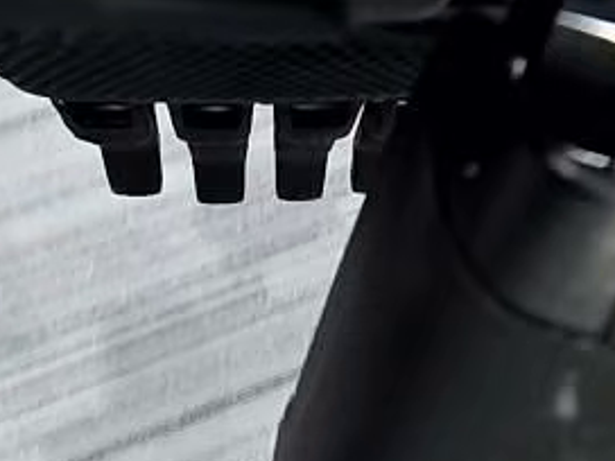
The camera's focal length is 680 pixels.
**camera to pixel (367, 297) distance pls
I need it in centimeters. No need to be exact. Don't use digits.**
Seven centimetres

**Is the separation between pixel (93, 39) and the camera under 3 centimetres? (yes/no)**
No

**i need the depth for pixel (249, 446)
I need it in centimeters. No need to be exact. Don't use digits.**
Fifty-nine centimetres

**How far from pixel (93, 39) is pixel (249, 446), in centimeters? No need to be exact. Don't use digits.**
Fifty-six centimetres

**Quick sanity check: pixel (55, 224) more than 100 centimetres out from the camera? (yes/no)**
No

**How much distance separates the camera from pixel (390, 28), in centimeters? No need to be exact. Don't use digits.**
Seven centimetres

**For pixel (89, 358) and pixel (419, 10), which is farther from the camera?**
Pixel (89, 358)

